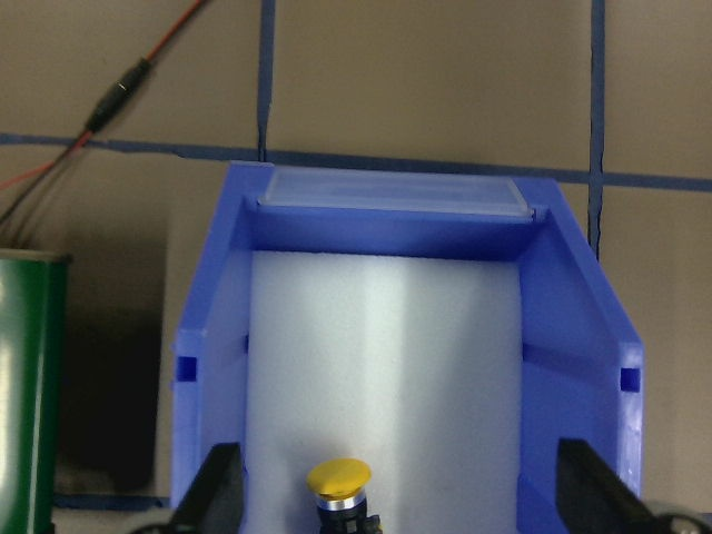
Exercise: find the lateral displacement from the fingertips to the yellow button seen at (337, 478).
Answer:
2.4 cm to the left
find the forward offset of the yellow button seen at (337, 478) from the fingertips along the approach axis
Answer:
about 13.1 cm
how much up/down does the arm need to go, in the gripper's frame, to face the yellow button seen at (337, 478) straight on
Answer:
8.0 cm down
